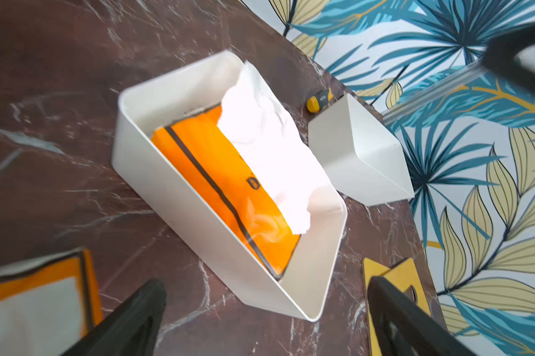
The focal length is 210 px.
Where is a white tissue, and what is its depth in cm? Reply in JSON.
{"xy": [268, 141], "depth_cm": 19.7}
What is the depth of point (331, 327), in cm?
30.2
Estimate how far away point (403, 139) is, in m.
0.790
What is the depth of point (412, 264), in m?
0.528
